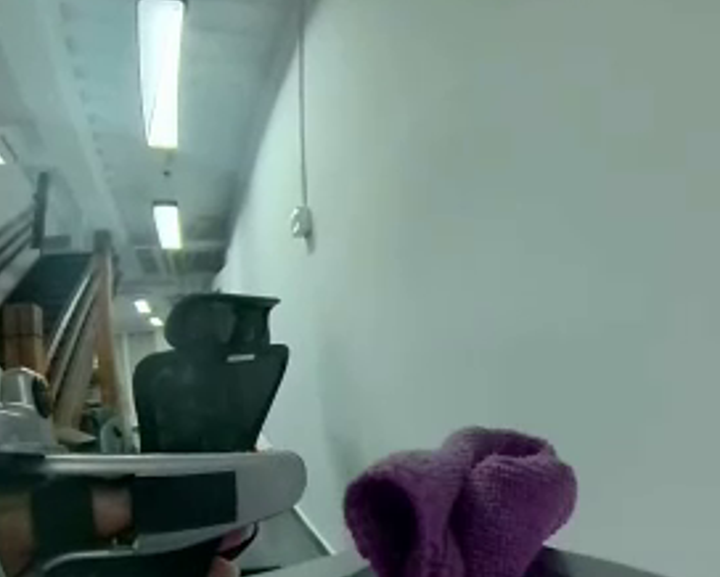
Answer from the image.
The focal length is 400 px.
delta depth pixel (x=401, y=138) vs pixel (x=491, y=131) (metres)?
My estimate is 0.255 metres.

Which one is closer up, pixel (x=406, y=149) or the cloth at (x=453, y=525)?
The cloth at (x=453, y=525) is the nearer one.

If I drew a straight line from pixel (x=456, y=355) to the cloth at (x=453, y=525), how long would it be (metres)?
About 0.571 metres apart.

Seen from the camera, which is farther off, pixel (x=297, y=485) or pixel (x=557, y=260)?
Pixel (x=557, y=260) is farther.

Distance of pixel (x=708, y=247) from the lens (metres)?
About 0.265 metres from the camera.

Could you work out the distance between pixel (x=708, y=247) and pixel (x=297, y=485) (metres)?
Roughly 0.366 metres.

